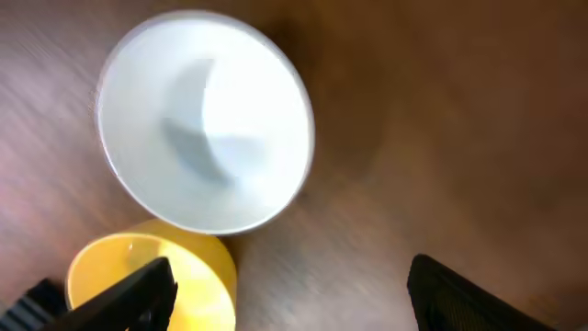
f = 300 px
> Tell me if the fingertips are on the left or right side of the yellow bowl at (199,287) as seen in the image. Return JSON.
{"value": "right"}
> Judging by the camera view, is the white bowl at (207,119) farther away than 6 centimetres from the gripper's fingertips, straight-line? Return JSON.
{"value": true}
> Which vertical direction in the frame moves the gripper away from the yellow bowl at (199,287)? Return JSON.
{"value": "up"}
